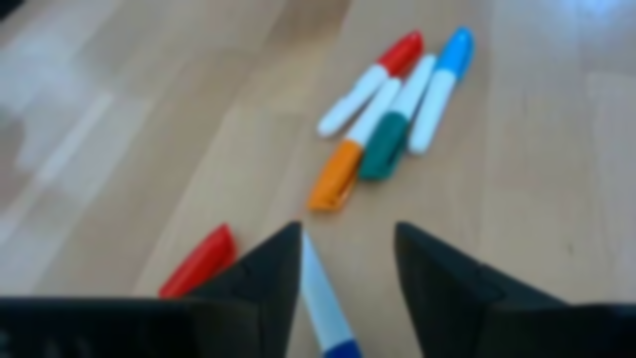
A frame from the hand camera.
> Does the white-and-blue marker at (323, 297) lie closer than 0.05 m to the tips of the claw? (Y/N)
Y
